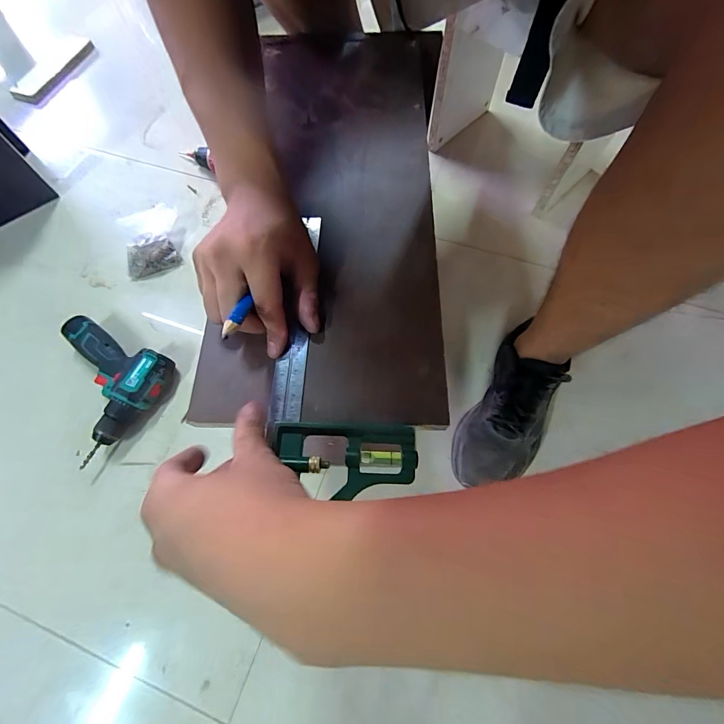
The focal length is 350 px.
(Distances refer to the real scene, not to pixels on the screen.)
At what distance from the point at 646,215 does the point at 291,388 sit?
273 millimetres

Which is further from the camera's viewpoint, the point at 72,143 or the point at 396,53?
the point at 72,143

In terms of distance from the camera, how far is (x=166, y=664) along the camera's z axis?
1.480 ft

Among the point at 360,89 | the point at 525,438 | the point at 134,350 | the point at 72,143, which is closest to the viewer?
the point at 360,89

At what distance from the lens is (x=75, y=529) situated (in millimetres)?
518

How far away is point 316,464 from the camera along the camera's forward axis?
25.2 cm

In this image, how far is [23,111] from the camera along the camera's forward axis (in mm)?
1275

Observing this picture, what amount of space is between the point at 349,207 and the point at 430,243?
91mm

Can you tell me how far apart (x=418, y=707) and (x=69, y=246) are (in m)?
0.987

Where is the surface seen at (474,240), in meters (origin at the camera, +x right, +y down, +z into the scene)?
(0.228, -0.248, 0.723)

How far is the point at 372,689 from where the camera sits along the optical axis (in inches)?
17.34

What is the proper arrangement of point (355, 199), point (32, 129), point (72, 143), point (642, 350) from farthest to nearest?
point (72, 143) > point (32, 129) > point (642, 350) > point (355, 199)

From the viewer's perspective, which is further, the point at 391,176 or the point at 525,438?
the point at 525,438

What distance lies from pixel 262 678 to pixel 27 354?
0.705 metres

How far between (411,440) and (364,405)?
44 millimetres

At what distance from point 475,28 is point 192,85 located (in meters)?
0.523

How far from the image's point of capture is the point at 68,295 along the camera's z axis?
68.2cm

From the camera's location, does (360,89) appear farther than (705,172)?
Yes

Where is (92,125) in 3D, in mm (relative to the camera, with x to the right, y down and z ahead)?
(-1194, -1049, 1544)

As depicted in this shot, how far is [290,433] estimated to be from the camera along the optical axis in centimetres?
26.1

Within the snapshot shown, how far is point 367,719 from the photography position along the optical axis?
1.402ft

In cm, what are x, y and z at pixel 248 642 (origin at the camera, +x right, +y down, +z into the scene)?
(-14.7, 36.1, 45.6)

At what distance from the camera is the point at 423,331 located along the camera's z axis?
29.4 centimetres
